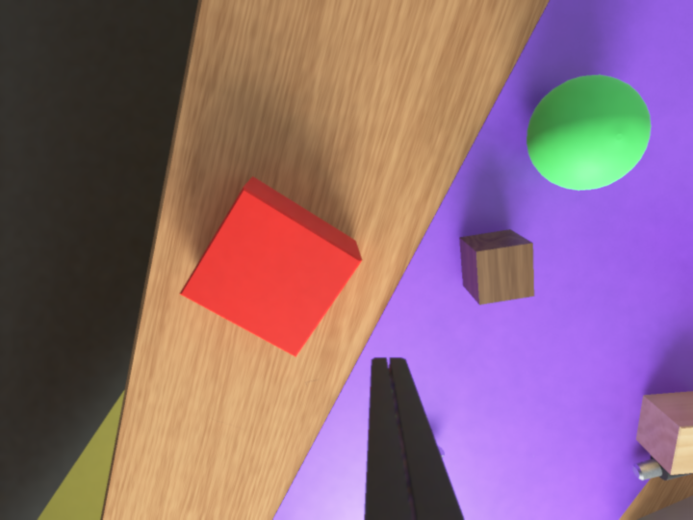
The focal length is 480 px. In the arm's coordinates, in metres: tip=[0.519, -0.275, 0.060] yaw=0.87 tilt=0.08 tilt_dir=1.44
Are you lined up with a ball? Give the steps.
Ball: at (588, 132)
Spot straight below the gripper: (348, 231)
Offset right in the image ≈ 0.091 m
Offset up in the image ≈ 0.050 m
Image right, in the arm's axes = (cos(yaw), sin(yaw)) = (cos(0.87), sin(0.87)) = (0.645, 0.764)
Image up, in the arm's axes = (-sin(yaw), cos(yaw)) = (-0.764, 0.645)
Move = offset right × image right + offset up × image up = 0.091 × (0.645, 0.764) + 0.050 × (-0.764, 0.645) = (0.020, 0.102) m
Goal = tip + move = (0.519, -0.275) + (0.020, 0.102) = (0.539, -0.173) m
Length of the move = √(0.020² + 0.102²) = 0.104 m
Lined up (within 0.02 m)? 0.104 ≥ 0.02, so no
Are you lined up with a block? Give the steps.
Block: at (272, 268)
Spot straight below the gripper: (348, 231)
Offset right in the image ≈ -0.035 m
Offset up in the image ≈ -0.007 m
Image right, in the arm's axes = (cos(yaw), sin(yaw)) = (cos(0.87), sin(0.87)) = (0.645, 0.764)
Image up, in the arm's axes = (-sin(yaw), cos(yaw)) = (-0.764, 0.645)
Move = offset right × image right + offset up × image up = -0.035 × (0.645, 0.764) + (-0.007) × (-0.764, 0.645) = (-0.017, -0.031) m
Goal = tip + move = (0.519, -0.275) + (-0.017, -0.031) = (0.502, -0.306) m
Length of the move = √((-0.017)² + (-0.031)²) = 0.035 m
Lined up (within 0.02 m)? 0.035 ≥ 0.02, so no
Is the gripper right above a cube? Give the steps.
Cube: at (497, 266)
Spot straight below the gripper: (348, 231)
Offset right in the image ≈ 0.067 m
Offset up in the image ≈ -0.011 m
Image right, in the arm's axes = (cos(yaw), sin(yaw)) = (cos(0.87), sin(0.87)) = (0.645, 0.764)
Image up, in the arm's axes = (-sin(yaw), cos(yaw)) = (-0.764, 0.645)
Move = offset right × image right + offset up × image up = 0.067 × (0.645, 0.764) + (-0.011) × (-0.764, 0.645) = (0.052, 0.044) m
Goal = tip + move = (0.519, -0.275) + (0.052, 0.044) = (0.571, -0.231) m
Length of the move = √(0.052² + 0.044²) = 0.068 m
Lined up (within 0.02 m)? 0.068 ≥ 0.02, so no
